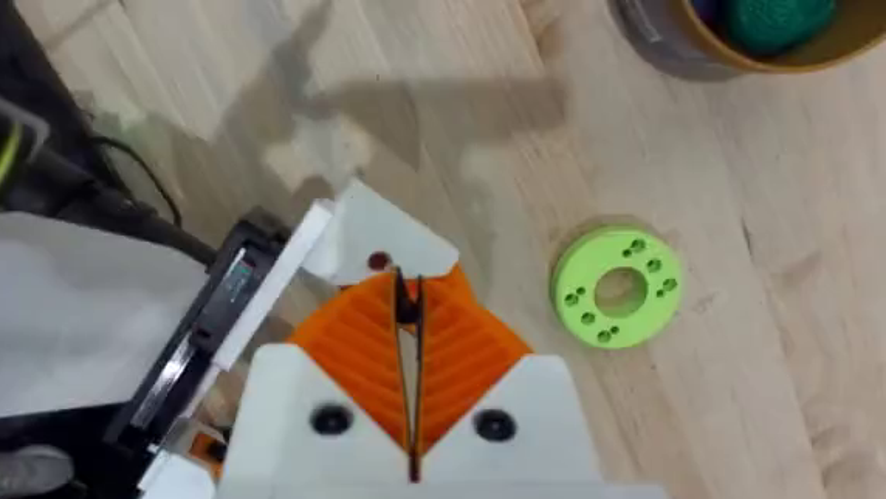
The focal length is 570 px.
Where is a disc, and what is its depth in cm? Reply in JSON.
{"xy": [615, 287], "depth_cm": 40.8}
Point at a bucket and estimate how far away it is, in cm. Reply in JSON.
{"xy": [739, 36], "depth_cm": 31.6}
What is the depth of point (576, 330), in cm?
40.1
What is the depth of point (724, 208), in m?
0.397
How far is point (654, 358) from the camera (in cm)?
43.0
